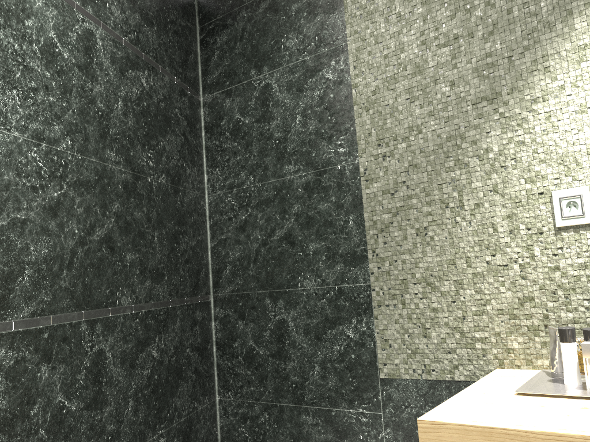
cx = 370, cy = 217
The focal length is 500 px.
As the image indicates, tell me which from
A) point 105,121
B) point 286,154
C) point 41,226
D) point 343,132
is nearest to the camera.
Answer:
point 41,226

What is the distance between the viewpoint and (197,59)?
2.88 meters

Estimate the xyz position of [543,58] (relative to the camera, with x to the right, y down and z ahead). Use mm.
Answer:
(629, -577, 1834)

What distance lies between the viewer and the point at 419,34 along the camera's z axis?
212 centimetres

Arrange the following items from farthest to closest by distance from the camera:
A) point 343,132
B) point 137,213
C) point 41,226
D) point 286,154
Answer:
point 286,154, point 343,132, point 137,213, point 41,226

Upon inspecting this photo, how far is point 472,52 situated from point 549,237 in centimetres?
79

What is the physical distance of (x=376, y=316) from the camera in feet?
7.13

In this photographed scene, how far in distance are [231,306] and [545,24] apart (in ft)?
6.54

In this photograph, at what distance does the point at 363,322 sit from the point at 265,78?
1.34m

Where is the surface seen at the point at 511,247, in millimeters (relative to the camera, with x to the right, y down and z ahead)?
(522, 113, 1866)

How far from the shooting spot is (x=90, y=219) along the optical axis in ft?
5.95

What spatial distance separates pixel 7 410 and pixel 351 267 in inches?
51.2

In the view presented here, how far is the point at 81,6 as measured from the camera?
188 centimetres

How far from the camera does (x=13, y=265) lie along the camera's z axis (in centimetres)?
145

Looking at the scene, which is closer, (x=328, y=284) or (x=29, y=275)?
(x=29, y=275)

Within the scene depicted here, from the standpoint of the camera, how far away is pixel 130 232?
205 centimetres

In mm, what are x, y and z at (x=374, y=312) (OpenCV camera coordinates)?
(18, 411, 2178)

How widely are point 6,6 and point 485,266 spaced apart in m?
1.79

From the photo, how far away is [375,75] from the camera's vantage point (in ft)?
7.31

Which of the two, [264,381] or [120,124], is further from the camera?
[264,381]

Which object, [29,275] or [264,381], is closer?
[29,275]

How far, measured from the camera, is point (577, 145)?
5.76ft

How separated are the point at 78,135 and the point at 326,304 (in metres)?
1.21
